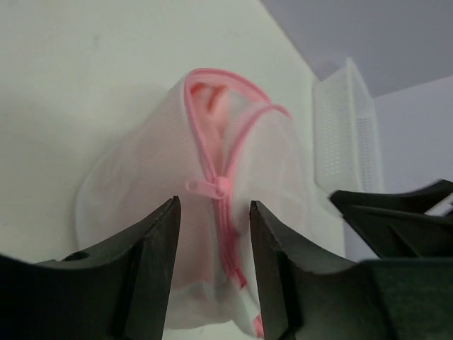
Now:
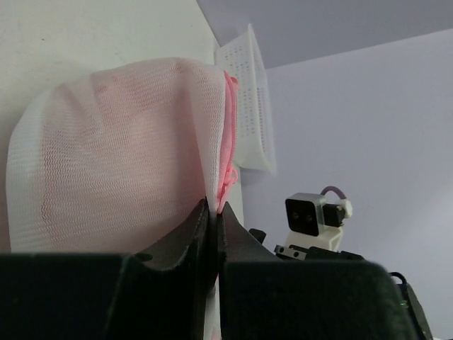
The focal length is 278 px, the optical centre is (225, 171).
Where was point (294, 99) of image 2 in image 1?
[409, 127]
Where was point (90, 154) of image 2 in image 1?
hidden
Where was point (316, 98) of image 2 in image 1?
[439, 125]
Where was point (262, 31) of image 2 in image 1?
[365, 61]
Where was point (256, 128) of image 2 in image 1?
[354, 164]
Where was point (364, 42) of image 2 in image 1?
out of view
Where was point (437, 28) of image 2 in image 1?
out of view
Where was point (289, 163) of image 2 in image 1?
hidden
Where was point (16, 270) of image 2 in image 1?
on the gripper
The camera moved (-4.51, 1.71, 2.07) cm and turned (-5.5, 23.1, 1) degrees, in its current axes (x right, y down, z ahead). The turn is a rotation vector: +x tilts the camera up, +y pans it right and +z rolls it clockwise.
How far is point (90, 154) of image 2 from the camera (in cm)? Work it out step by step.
Match in image 1: hidden, so can't triangulate
Depth ≈ 16.4 cm
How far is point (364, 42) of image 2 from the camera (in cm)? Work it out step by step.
Match in image 1: out of view, so can't triangulate
Depth ≈ 80.2 cm
